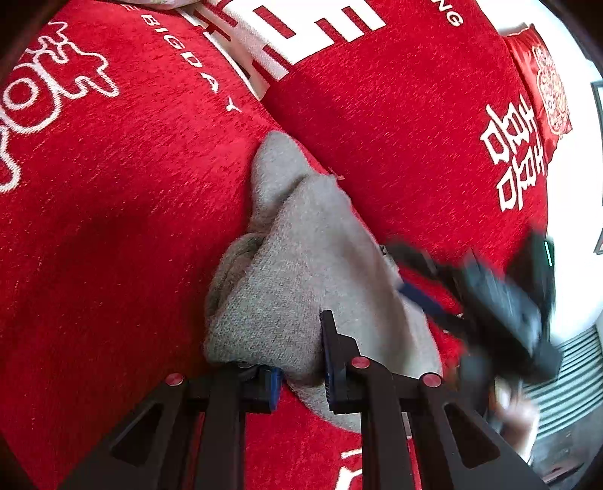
(1) Who's closer to the camera, the red sofa seat at pixel <113, 189> or the surface at <208, 216>?
Solution: I'd say the red sofa seat at pixel <113, 189>.
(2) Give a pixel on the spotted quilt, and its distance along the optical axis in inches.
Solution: I can't tell, because I don't see any spotted quilt.
(3) Please give distance of the surface at <314, 333> from the surface at <251, 104>.
Solution: Roughly 13 inches.
(4) From the surface at <436, 201>, how far is the surface at <205, 115>?
Solution: Approximately 15 inches.
